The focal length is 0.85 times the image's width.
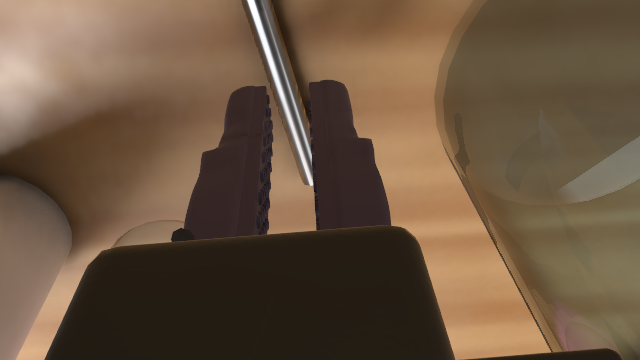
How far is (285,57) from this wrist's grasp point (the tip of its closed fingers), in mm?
37

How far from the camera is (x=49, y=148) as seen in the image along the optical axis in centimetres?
21.9

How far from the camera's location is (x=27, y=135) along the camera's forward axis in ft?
0.706

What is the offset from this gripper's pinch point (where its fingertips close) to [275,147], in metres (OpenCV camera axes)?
(-0.009, 0.009, 0.058)

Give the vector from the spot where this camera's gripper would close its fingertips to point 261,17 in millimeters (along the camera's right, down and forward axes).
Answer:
(-11, -34, 20)

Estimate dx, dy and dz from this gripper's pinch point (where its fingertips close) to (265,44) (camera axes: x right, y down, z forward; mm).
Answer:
(-10, -26, 25)

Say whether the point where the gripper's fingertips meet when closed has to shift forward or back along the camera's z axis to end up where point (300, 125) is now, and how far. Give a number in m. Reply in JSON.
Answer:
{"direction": "forward", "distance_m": 0.043}

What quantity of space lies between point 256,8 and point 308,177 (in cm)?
7.1

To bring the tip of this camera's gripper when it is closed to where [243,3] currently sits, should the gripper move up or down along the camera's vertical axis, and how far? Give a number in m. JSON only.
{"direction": "up", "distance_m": 0.038}

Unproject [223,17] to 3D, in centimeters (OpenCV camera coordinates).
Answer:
(-3.5, -5.8, 19.5)

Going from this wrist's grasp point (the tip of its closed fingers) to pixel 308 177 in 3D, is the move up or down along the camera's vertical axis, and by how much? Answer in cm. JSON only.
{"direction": "down", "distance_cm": 2.1}

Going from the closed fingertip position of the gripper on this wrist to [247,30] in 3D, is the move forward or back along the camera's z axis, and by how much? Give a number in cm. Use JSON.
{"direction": "forward", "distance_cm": 3.2}

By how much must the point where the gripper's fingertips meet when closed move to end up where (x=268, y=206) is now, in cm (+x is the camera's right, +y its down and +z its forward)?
(-0.3, 2.8, -3.6)

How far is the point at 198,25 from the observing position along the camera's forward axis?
0.644 feet

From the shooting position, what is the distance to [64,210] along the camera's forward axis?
0.235 m

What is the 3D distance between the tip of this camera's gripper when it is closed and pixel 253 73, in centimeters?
4.7

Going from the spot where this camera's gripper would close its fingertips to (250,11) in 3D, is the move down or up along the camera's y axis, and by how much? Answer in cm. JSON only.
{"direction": "up", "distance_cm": 3.6}

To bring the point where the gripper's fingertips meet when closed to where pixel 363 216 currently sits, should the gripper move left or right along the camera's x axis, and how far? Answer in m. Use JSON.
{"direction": "right", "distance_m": 0.017}
